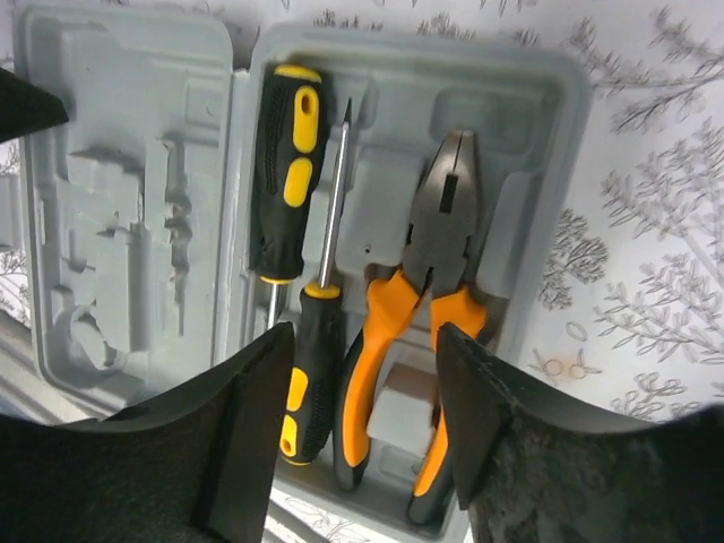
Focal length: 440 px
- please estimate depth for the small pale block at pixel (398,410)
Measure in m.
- 0.183 m
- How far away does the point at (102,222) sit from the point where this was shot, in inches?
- 8.8 in
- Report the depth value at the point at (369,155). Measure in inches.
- 6.4 in
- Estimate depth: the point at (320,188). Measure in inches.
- 6.7 in
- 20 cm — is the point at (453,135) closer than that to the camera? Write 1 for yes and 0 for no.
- 1
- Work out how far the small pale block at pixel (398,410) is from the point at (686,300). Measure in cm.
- 11.3 cm
